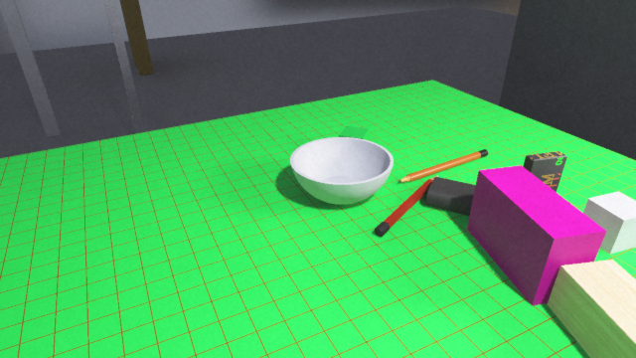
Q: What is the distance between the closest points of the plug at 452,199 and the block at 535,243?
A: 0.4cm
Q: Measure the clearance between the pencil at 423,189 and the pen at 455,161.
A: 0.8cm
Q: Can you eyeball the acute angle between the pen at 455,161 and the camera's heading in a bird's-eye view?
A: 60°
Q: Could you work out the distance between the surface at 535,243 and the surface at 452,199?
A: 10.4cm
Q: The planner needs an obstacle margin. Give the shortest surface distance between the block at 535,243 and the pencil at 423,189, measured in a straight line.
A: 5.1cm
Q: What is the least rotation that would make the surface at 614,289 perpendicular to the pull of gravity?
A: 0°
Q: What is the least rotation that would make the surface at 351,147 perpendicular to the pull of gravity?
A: 72°
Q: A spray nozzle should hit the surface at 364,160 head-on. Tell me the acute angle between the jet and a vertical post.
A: 59°
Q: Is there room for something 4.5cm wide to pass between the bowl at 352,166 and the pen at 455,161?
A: nope
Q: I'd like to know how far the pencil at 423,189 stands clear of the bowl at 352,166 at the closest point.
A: 2.3cm
